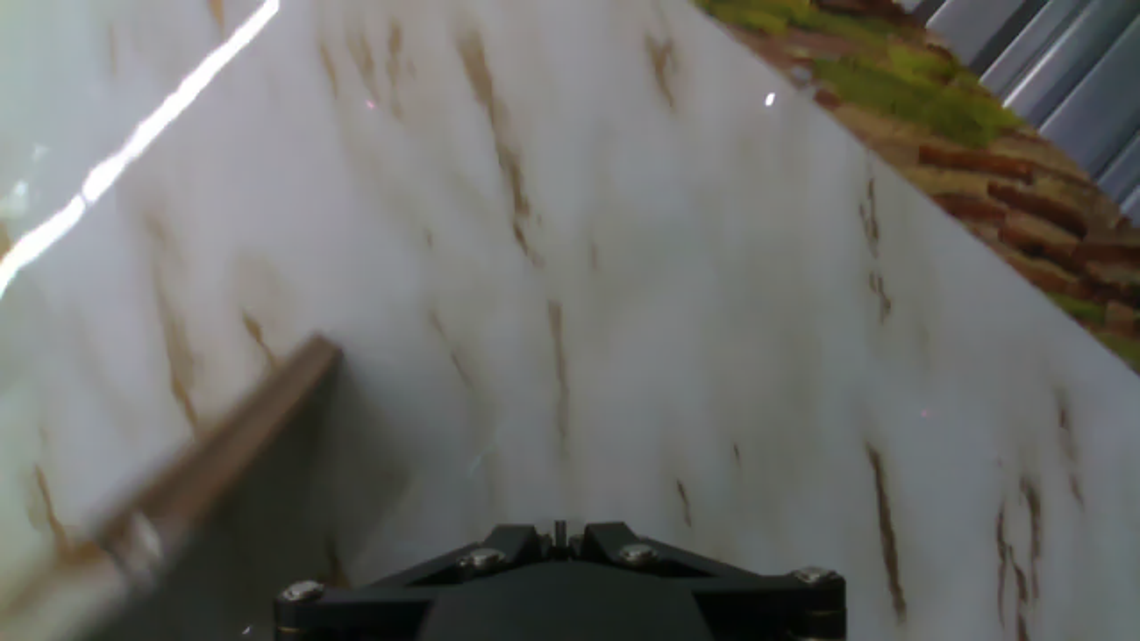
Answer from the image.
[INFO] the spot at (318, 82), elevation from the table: 0 mm
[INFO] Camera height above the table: 413 mm
